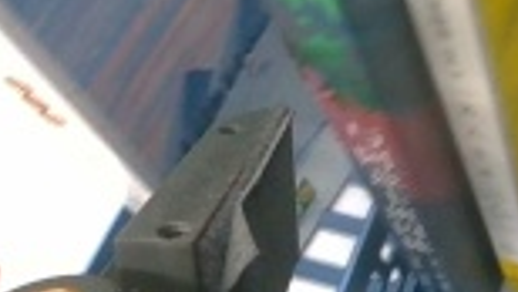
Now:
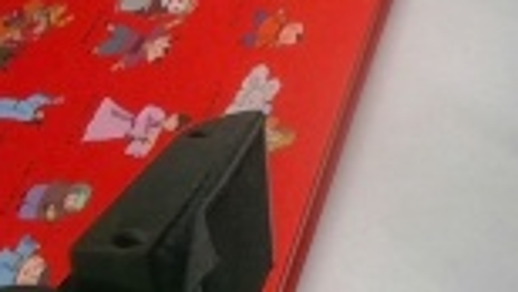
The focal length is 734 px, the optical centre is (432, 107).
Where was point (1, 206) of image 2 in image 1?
out of view
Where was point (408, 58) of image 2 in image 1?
out of view
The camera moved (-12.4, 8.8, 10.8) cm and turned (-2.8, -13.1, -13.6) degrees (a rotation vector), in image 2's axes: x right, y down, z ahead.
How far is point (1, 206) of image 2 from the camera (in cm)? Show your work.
In image 1: out of view, so can't triangulate
Depth ≈ 22.1 cm
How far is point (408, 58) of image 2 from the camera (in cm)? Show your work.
In image 1: out of view, so can't triangulate
Depth ≈ 23.2 cm
